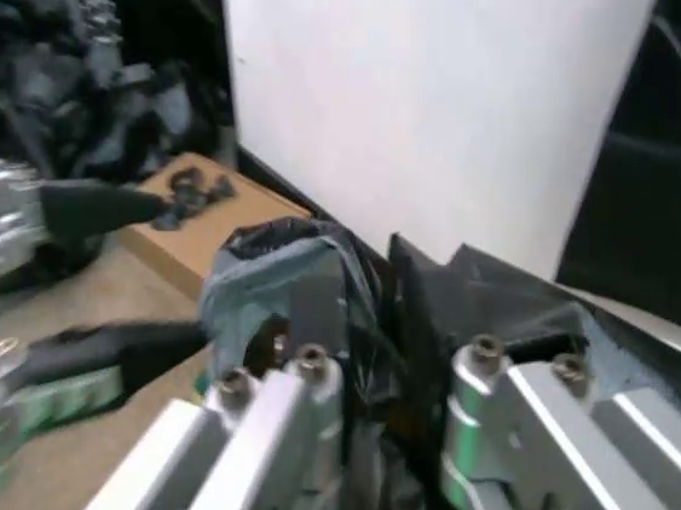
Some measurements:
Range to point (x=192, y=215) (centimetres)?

Close to 65.8 cm.

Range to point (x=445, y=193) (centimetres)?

Close to 49.9 cm.

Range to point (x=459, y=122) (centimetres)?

Close to 45.4 cm.

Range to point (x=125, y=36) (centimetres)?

Close to 98.4 cm.

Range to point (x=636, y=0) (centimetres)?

Close to 31.1 cm.

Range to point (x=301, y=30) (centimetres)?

Close to 58.1 cm.

